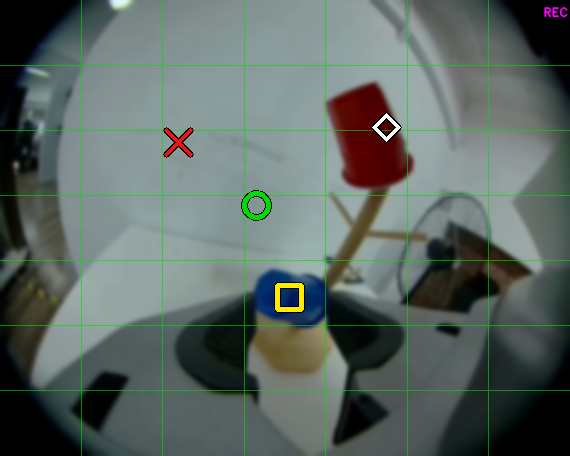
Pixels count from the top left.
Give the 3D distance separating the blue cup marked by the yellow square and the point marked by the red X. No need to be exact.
39 cm
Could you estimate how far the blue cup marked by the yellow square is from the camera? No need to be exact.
11 cm
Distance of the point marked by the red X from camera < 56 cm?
yes
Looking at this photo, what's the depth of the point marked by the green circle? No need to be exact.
37 cm
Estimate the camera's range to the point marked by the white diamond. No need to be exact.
7 cm
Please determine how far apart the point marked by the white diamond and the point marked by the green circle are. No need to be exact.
34 cm
